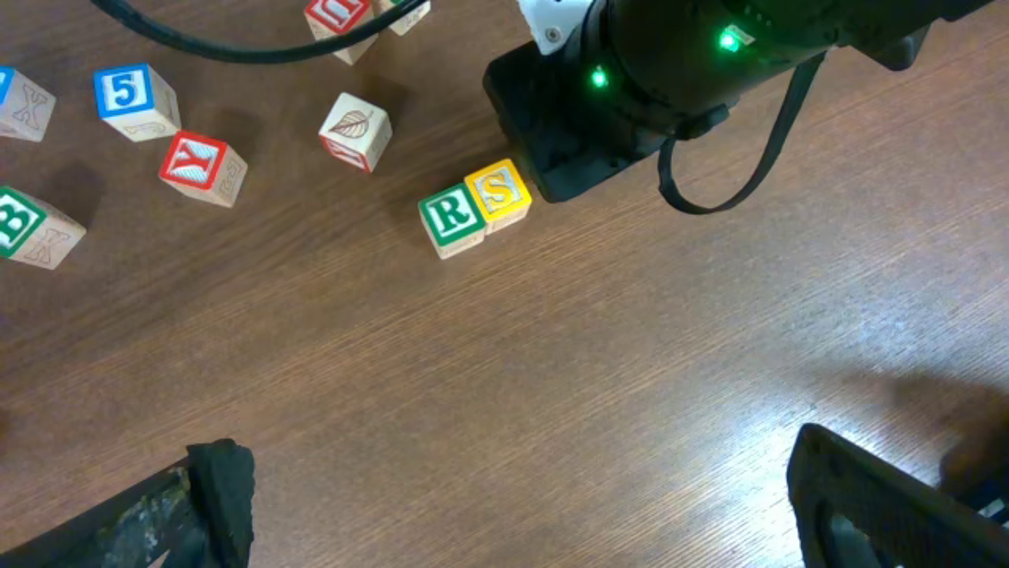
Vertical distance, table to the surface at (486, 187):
3.0 centimeters
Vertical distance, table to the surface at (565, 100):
11.8 centimeters
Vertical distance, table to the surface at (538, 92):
12.0 centimeters
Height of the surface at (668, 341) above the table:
0.0 centimeters
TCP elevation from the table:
21.5 centimeters
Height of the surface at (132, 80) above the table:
3.1 centimeters
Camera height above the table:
31.4 centimeters
